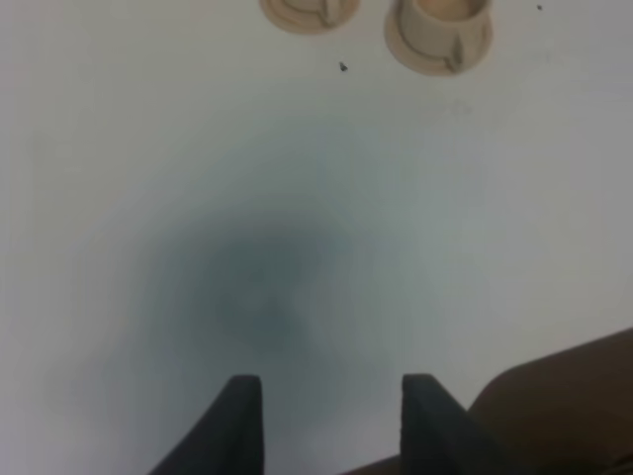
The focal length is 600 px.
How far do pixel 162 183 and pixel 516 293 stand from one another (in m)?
0.224

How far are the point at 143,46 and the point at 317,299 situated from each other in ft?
0.685

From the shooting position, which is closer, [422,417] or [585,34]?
[422,417]

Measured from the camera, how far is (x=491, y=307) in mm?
348

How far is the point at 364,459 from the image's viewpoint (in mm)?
328

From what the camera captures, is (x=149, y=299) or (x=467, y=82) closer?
(x=149, y=299)

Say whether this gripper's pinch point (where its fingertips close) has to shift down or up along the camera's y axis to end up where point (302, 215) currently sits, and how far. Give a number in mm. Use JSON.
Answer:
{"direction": "up", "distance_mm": 46}

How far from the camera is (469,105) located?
1.271 ft

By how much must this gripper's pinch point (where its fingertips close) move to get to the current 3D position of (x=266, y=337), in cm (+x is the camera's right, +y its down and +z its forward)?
(-3.5, 2.6, 22.3)

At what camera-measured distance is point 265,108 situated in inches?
15.34

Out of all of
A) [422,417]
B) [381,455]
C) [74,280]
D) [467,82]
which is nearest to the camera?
[422,417]

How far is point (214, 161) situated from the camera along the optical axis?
1.245ft

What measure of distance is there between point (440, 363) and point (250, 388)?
0.245 meters

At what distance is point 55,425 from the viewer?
335 millimetres

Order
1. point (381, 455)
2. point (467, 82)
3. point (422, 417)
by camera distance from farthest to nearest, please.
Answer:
point (467, 82) > point (381, 455) > point (422, 417)

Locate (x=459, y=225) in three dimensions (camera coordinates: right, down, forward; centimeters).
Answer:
(8.3, -1.0, 36.4)

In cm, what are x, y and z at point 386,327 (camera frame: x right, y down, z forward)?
(3.7, 4.9, 34.6)

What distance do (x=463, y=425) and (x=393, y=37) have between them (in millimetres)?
343

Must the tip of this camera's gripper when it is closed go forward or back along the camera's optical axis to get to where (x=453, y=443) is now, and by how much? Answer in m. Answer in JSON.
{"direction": "back", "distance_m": 0.033}

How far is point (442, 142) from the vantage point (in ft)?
1.248

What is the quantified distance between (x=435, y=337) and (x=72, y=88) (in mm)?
281

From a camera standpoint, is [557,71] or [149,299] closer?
[149,299]

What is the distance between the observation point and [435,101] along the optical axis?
389mm

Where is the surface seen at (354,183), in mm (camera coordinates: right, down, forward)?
(20, -36, 373)

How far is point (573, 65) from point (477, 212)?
122 millimetres

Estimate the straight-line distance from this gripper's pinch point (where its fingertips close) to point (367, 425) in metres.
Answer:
0.221

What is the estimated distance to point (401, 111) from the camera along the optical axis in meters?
0.387
